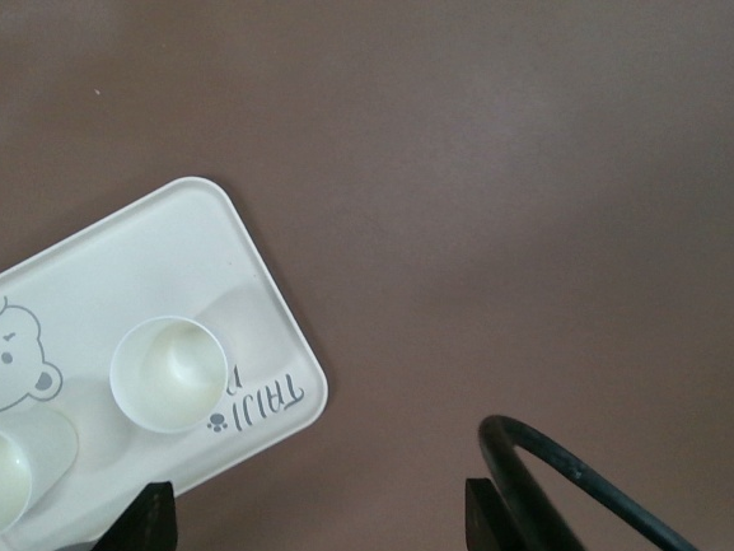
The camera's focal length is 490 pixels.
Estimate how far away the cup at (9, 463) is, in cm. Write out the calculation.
Physical size ≈ 7.3 cm
Edges: (9, 414), (9, 527)
Size in pixels = 527 − 414 = 113 px
Depth = focal length × physical size ÷ size in pixels = 490 × 7.3 ÷ 113 = 31.7 cm
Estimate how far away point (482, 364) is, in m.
0.409
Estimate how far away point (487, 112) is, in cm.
40.3
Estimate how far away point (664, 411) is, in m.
0.416
